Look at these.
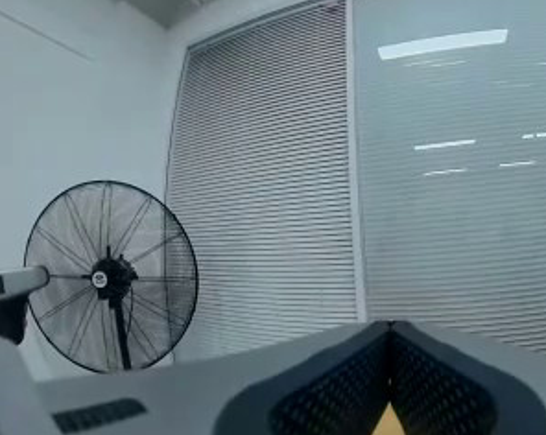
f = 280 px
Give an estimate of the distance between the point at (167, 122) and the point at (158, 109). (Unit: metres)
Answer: 0.16
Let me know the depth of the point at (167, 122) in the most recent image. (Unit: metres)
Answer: 1.69
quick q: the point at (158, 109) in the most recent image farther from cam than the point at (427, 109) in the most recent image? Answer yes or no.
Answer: Yes.
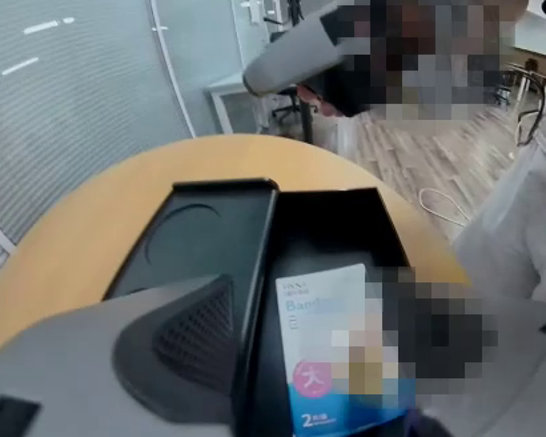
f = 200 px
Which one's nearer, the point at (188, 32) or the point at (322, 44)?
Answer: point at (322, 44)
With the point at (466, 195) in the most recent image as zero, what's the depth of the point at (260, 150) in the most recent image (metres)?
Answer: -0.59
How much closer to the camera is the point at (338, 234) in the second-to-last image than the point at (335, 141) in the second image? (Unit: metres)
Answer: 0.83
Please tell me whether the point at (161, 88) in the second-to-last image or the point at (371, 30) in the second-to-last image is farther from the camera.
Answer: point at (161, 88) in the second-to-last image
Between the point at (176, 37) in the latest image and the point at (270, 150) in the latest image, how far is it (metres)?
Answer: 1.20
